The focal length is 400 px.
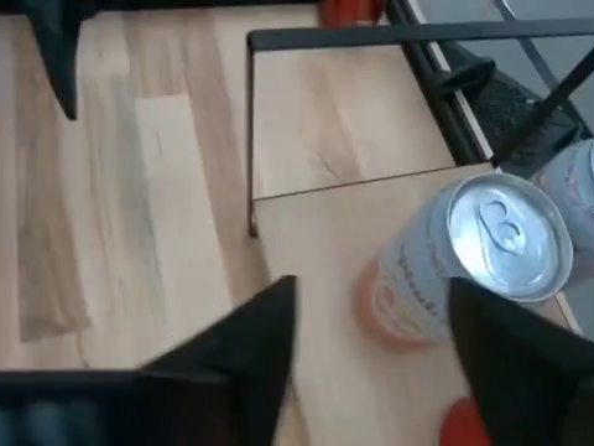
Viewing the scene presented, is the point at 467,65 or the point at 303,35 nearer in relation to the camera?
the point at 303,35

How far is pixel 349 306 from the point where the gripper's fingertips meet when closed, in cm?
15.3

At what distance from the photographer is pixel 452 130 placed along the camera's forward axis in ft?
1.207

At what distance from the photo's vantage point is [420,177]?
0.302 meters

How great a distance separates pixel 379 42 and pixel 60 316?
0.854ft

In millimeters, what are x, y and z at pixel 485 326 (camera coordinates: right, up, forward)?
(43, -23, 87)

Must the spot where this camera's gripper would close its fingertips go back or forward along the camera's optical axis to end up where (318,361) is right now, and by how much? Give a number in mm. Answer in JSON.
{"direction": "forward", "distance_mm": 133}

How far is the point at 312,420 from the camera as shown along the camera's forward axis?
8.94 inches

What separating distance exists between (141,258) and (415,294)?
20.5 centimetres

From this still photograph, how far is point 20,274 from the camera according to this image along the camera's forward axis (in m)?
0.287

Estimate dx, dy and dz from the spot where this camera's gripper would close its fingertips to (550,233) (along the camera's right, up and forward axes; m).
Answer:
(0.082, 0.015, 0.046)

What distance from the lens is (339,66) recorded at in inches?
15.70

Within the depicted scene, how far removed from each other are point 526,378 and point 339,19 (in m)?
0.391

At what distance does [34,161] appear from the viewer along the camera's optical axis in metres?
0.321

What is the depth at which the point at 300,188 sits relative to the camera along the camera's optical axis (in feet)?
1.111

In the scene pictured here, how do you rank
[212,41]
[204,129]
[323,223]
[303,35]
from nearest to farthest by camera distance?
1. [303,35]
2. [323,223]
3. [204,129]
4. [212,41]

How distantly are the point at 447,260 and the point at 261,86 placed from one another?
0.923ft

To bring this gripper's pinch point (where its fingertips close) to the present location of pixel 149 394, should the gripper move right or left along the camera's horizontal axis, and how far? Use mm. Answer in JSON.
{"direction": "left", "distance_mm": 38}

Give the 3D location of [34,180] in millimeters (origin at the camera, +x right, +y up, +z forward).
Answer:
(-193, 31, 315)

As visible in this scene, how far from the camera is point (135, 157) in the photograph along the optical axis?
0.332m

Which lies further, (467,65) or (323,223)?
(467,65)

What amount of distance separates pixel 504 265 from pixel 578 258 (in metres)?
0.067

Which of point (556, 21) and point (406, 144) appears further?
point (406, 144)

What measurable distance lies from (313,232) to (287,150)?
0.107m

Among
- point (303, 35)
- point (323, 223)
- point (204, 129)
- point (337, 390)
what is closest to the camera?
point (303, 35)

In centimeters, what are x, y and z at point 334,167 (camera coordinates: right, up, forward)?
(3.4, 4.8, 35.1)

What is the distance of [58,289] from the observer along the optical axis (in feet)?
0.937
